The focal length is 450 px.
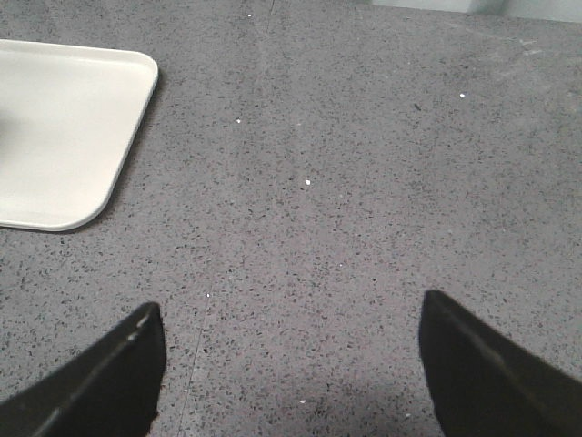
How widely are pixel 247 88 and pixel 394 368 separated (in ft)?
0.98

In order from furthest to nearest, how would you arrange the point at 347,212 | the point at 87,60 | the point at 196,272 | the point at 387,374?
1. the point at 87,60
2. the point at 347,212
3. the point at 196,272
4. the point at 387,374

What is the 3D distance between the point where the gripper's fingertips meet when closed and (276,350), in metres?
0.19

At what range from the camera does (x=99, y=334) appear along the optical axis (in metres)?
0.30

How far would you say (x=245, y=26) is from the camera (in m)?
0.52

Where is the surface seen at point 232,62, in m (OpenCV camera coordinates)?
(-0.060, -0.156, 0.481)

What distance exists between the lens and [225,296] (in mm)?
321

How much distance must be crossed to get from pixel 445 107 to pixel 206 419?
35.6 cm

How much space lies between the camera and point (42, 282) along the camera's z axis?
0.32 metres

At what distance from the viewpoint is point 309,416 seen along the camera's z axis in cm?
27.6

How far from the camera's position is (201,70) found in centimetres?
47.1

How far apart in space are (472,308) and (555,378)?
268mm

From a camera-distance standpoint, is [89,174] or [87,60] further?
[87,60]

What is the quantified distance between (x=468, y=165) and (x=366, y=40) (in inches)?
7.97

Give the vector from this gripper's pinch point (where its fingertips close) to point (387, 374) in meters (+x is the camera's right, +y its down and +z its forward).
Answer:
(0.062, 0.076, 0.176)

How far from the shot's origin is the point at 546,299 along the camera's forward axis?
1.084ft

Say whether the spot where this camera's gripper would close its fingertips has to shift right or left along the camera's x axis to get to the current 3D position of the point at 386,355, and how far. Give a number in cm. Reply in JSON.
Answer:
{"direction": "right", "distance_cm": 6.2}

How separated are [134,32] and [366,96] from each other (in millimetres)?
269

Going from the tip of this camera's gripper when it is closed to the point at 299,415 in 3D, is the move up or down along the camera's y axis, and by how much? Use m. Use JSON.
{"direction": "down", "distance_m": 0.095}

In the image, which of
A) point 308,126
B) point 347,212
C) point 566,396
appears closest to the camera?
point 566,396

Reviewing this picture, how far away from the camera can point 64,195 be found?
366 millimetres

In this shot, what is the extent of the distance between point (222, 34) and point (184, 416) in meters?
0.40

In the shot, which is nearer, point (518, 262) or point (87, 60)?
point (518, 262)

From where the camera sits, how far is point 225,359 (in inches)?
11.59

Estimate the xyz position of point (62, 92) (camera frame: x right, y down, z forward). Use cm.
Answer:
(-21.9, -11.2, 43.8)

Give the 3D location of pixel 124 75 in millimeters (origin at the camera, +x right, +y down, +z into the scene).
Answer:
(-166, -134, 456)

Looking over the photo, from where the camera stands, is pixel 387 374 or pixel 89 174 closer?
pixel 387 374
